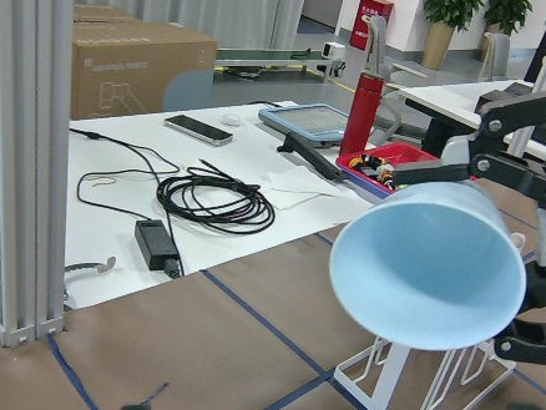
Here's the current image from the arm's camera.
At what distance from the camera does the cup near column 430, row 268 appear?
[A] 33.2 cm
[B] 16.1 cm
A
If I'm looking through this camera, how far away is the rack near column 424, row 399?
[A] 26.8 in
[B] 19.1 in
A
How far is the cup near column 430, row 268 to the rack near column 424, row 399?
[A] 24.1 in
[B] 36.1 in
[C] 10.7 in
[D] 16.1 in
D
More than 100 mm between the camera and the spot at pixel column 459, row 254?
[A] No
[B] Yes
B
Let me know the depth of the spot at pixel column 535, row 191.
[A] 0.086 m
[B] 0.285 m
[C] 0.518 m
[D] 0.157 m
B
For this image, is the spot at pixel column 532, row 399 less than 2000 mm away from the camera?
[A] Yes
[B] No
A
